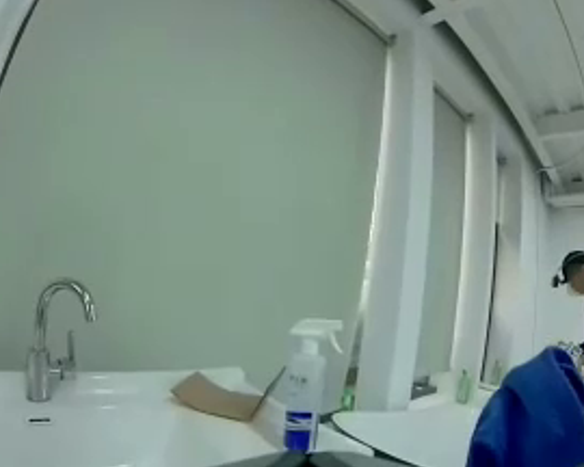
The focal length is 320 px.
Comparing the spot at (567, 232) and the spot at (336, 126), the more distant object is the spot at (567, 232).
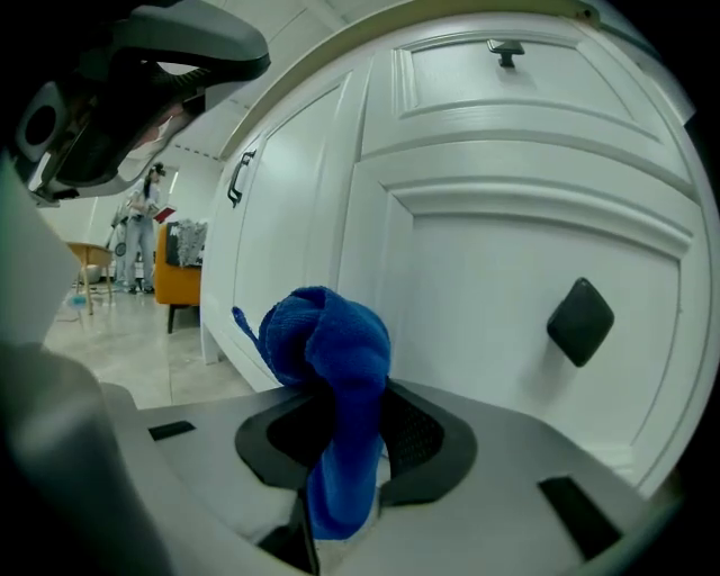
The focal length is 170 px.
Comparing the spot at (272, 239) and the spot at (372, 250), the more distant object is the spot at (272, 239).
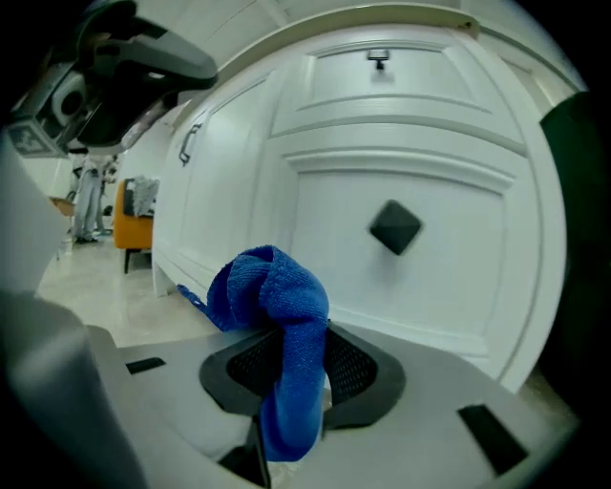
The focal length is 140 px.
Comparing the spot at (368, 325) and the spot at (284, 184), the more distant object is the spot at (284, 184).
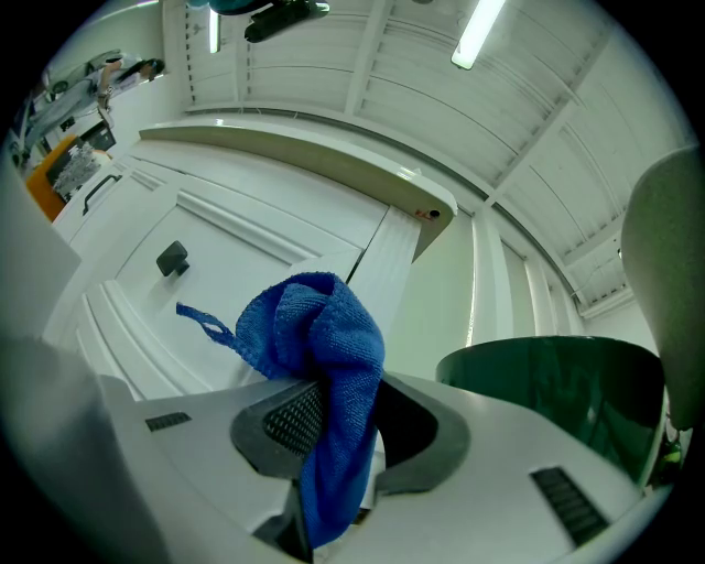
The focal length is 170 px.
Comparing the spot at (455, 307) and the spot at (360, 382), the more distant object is the spot at (455, 307).
